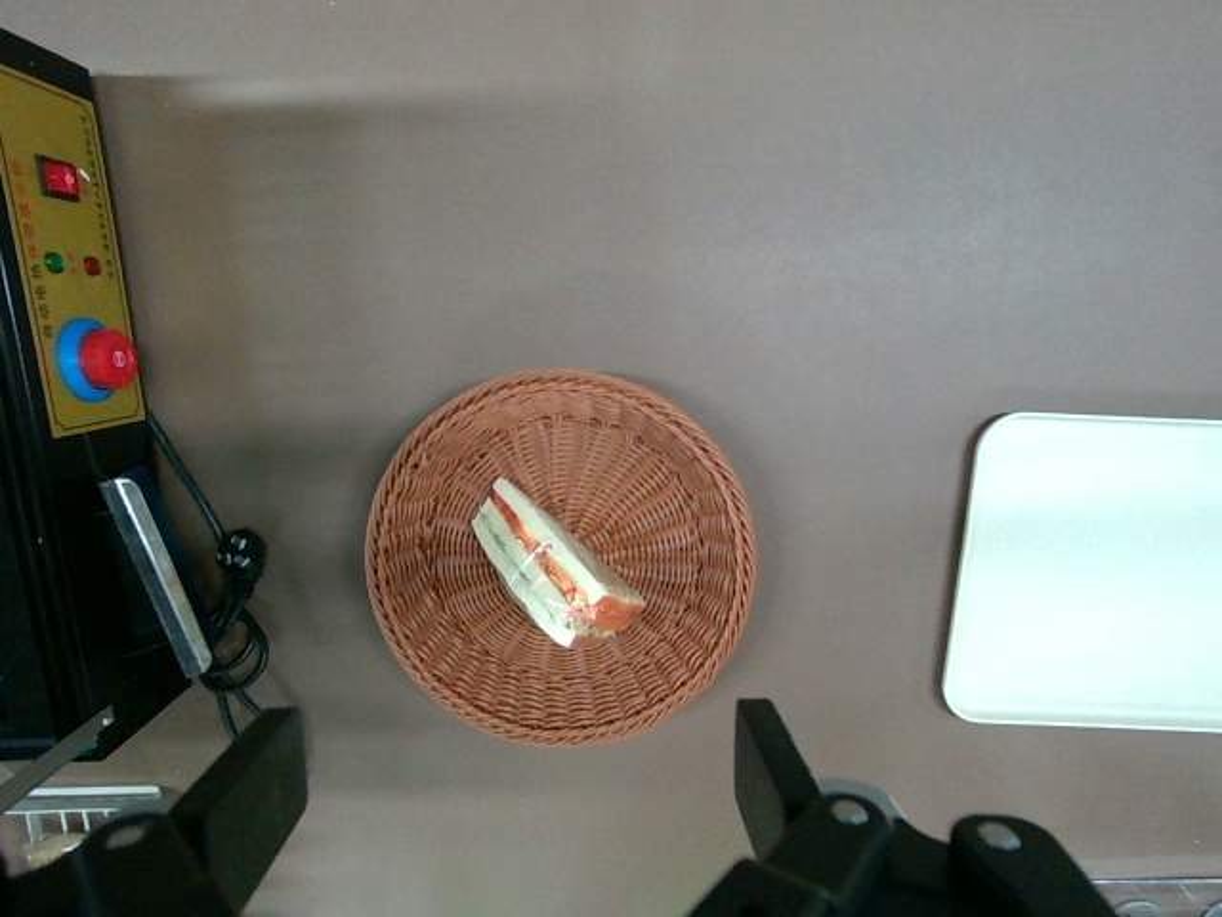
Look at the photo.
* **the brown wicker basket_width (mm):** 295
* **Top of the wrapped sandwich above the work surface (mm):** 123
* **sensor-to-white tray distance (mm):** 610
